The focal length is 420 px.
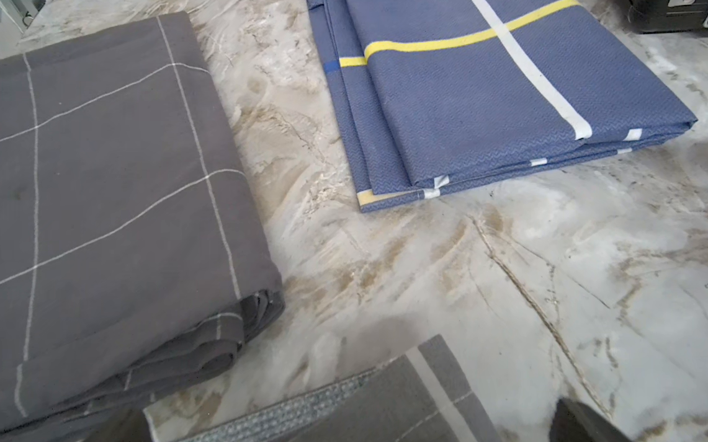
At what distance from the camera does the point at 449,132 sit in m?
0.213

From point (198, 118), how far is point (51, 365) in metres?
0.127

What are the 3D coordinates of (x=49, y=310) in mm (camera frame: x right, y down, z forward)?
(-124, 33, 174)

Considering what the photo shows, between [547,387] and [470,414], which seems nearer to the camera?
[470,414]

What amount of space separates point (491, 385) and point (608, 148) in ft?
0.424

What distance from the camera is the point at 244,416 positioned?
0.548ft

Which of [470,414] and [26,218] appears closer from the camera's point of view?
[470,414]

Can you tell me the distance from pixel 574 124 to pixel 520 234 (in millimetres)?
61

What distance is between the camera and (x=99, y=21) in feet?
1.106

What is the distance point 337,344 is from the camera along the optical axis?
178 millimetres

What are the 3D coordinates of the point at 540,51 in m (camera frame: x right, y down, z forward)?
(0.112, -0.096, 0.242)

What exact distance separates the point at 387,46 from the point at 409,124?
66 millimetres

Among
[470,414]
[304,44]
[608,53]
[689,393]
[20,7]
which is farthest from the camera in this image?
[20,7]

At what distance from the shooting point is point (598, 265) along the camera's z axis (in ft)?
0.610

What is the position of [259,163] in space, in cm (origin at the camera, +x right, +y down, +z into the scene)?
(-5.4, -3.1, 23.4)

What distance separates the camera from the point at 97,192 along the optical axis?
0.205 metres

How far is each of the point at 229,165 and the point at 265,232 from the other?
0.036 meters

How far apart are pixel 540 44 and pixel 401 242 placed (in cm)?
14.9

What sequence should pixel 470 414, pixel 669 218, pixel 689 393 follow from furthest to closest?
pixel 669 218
pixel 689 393
pixel 470 414

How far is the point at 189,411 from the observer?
17.0cm

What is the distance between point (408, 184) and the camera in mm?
206

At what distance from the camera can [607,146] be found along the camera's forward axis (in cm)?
21.0

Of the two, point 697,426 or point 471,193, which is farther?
point 471,193
